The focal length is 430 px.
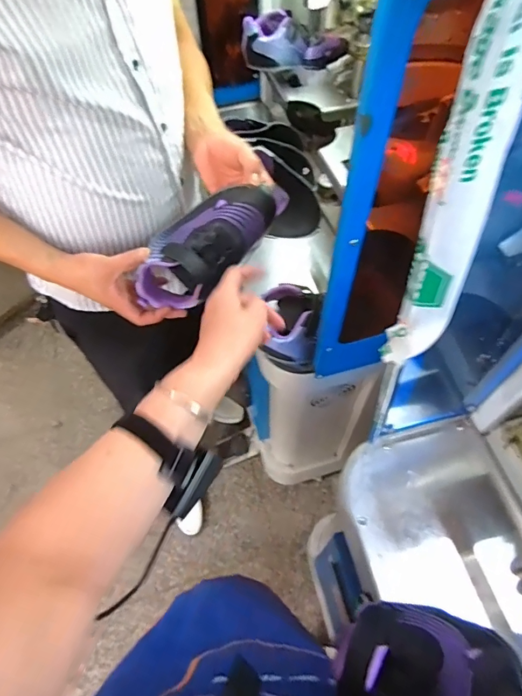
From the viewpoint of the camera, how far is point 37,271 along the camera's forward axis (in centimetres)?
57.7

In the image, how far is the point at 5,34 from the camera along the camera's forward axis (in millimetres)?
402

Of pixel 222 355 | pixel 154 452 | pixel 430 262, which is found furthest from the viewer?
pixel 222 355

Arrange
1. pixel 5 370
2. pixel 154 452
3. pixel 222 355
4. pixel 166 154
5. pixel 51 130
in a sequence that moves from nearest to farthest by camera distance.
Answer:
pixel 154 452, pixel 222 355, pixel 51 130, pixel 166 154, pixel 5 370

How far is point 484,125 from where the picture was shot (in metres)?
0.189

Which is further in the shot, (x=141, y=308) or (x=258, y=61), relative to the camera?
(x=258, y=61)

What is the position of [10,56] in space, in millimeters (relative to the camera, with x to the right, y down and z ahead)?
(-253, -295, 415)

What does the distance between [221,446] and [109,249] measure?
38.08 inches

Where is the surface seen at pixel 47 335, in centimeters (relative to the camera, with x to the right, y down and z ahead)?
(-83.0, -5.3, 167.1)

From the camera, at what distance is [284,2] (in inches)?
36.28

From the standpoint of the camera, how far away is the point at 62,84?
45.8 centimetres

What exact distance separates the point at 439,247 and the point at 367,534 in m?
0.446

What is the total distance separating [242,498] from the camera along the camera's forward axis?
1416 millimetres

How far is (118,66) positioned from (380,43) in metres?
0.362

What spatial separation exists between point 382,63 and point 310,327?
40.7 cm

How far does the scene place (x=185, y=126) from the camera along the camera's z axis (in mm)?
619

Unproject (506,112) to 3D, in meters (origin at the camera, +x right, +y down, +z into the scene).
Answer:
(0.111, -0.107, 0.187)

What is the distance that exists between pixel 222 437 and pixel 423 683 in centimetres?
118.0

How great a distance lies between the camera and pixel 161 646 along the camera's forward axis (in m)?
0.621

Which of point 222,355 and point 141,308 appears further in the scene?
point 141,308

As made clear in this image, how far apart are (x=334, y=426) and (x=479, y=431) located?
441mm

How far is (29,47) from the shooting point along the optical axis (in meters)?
0.419

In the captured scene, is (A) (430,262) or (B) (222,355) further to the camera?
(B) (222,355)
